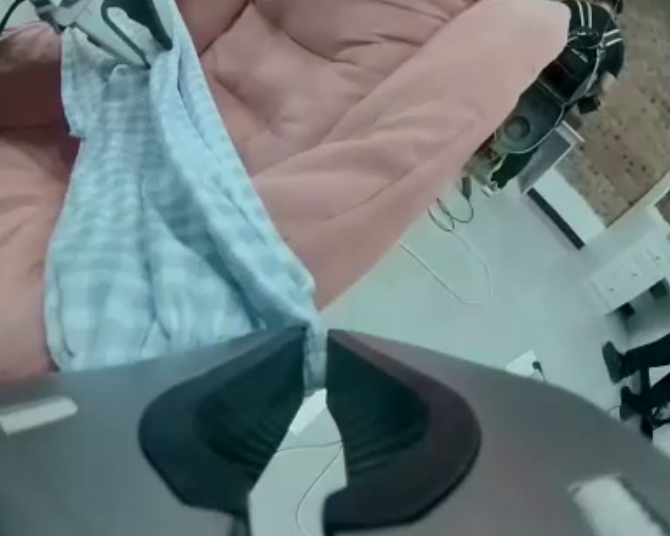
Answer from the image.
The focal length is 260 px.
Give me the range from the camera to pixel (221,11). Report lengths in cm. About 29.7 centimeters
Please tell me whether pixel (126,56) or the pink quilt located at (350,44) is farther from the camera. The pink quilt located at (350,44)
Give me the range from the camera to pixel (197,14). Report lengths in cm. About 28.4 centimeters
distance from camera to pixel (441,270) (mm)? About 1219 millimeters
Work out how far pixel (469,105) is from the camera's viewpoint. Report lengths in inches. About 6.5 inches
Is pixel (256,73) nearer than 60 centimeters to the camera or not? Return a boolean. True
